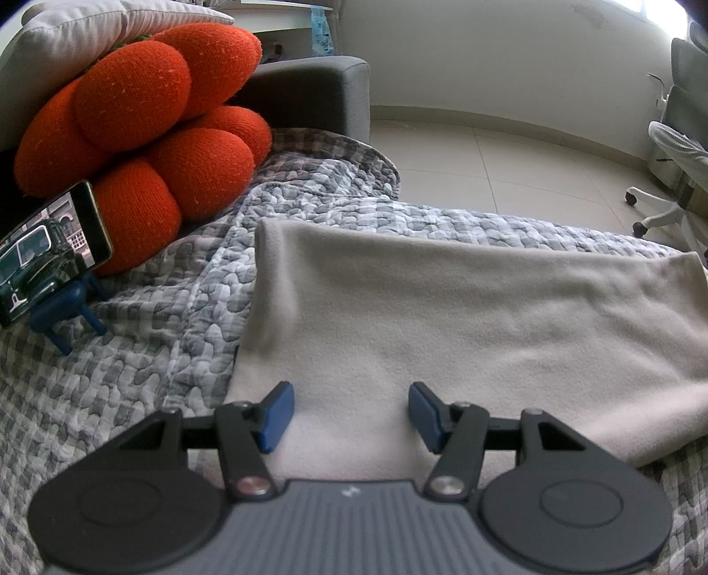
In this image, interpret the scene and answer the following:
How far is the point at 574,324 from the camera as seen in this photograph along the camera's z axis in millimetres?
182

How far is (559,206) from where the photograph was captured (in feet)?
3.503

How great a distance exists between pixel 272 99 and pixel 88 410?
479 mm

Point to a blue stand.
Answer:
(60, 307)

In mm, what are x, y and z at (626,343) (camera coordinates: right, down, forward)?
(193, 22, 170)

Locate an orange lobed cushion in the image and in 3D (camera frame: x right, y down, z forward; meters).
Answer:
[146,128], at (-0.198, -0.178, 0.241)

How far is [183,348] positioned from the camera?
8.39 inches

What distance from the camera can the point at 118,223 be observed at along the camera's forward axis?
249mm

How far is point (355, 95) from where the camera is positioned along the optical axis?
444mm

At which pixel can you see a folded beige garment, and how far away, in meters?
(443, 319), 0.192 meters

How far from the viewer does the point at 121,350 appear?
0.233 m

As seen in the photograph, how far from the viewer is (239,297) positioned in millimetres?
235

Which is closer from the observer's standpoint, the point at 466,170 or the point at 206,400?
the point at 206,400

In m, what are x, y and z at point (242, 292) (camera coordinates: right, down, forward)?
(-0.080, -0.014, 0.238)

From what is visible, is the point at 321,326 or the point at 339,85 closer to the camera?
the point at 321,326

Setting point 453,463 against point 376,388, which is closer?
point 453,463

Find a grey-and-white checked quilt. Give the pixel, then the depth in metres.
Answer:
(146, 319), 0.239 metres

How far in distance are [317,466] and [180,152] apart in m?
0.330

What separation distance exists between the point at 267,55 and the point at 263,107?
1.319 m

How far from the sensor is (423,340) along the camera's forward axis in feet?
0.608

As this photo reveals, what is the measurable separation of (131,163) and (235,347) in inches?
9.84
